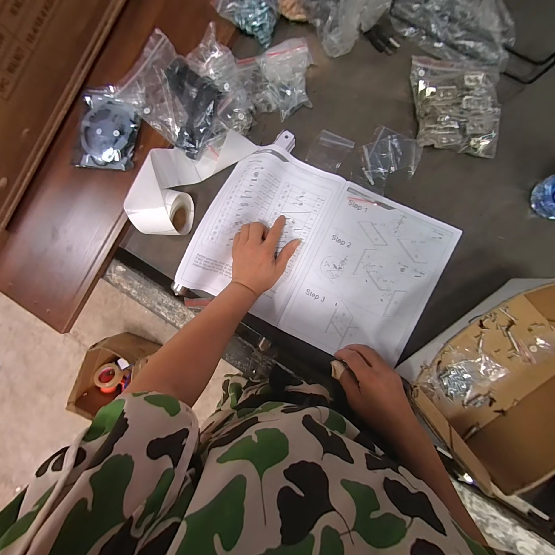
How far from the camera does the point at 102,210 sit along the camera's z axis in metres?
0.445

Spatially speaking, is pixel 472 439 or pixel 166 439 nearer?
pixel 166 439

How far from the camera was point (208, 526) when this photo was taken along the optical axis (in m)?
0.125

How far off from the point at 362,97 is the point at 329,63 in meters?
0.084

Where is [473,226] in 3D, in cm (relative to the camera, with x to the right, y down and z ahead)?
(32.6, -8.6, 39.7)

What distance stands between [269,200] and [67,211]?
1.263ft

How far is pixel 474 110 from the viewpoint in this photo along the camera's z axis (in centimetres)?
36.7

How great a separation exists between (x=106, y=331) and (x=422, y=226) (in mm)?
1703

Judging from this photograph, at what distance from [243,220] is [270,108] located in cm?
21.1

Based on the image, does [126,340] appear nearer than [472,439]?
No

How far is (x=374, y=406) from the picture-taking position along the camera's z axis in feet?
0.961

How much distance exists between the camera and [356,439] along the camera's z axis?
0.262m

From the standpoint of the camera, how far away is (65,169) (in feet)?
1.487

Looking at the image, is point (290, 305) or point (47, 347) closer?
point (290, 305)

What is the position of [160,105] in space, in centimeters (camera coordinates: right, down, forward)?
(-20.4, -30.0, 41.7)

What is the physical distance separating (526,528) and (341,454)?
0.502 m

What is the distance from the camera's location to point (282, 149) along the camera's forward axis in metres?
0.407

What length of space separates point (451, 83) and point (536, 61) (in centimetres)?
16.8

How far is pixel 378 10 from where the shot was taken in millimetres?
370

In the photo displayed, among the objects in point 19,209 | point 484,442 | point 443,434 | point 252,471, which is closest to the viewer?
point 252,471

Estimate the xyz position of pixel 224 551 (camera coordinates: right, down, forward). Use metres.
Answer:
(-0.028, 0.142, 0.124)

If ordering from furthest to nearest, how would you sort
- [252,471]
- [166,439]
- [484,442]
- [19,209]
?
1. [19,209]
2. [484,442]
3. [166,439]
4. [252,471]

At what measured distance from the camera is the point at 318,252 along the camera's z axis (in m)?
0.415
